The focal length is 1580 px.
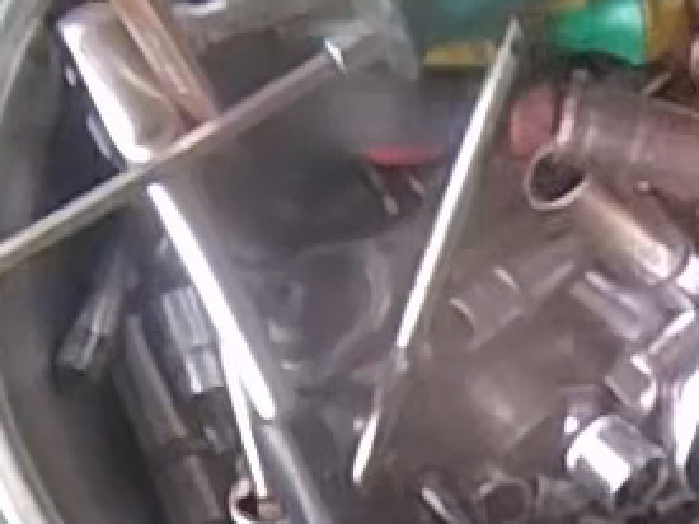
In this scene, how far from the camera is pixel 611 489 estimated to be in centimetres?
42.2

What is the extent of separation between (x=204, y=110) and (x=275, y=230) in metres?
0.050

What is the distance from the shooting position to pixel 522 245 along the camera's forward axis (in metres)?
0.436

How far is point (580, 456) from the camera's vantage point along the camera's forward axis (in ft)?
1.396

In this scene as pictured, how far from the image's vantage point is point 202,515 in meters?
0.418

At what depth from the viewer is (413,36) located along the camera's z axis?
0.395 m

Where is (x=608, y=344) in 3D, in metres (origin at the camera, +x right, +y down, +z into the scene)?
(0.073, 0.023, 0.448)

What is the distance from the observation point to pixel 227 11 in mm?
403

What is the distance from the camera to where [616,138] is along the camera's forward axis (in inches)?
15.03

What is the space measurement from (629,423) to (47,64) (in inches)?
7.22

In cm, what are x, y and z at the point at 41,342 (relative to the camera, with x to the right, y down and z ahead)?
(-7.9, 2.1, 40.7)

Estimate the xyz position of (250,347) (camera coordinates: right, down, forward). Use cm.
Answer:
(-2.5, 2.1, 39.5)

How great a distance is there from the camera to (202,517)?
418 mm

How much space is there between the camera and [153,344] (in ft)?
1.389

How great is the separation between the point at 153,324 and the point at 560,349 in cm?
11.6
